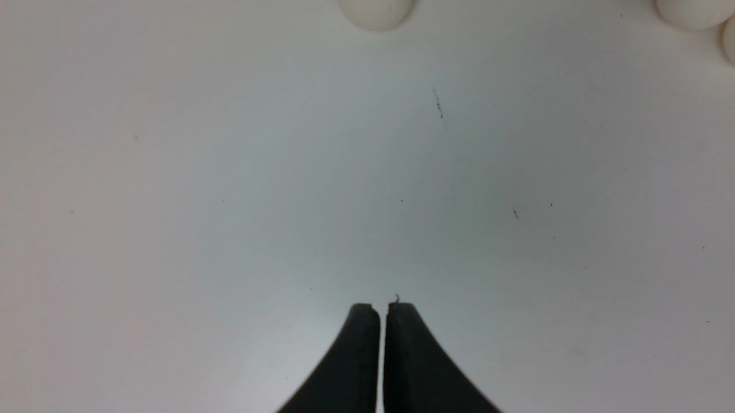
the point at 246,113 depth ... 28.7 centimetres
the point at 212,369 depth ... 27.5 centimetres
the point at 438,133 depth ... 28.1 centimetres
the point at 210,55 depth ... 29.2 centimetres
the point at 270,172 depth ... 28.4 centimetres
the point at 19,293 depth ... 28.4 centimetres
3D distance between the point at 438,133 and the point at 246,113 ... 10.7 centimetres
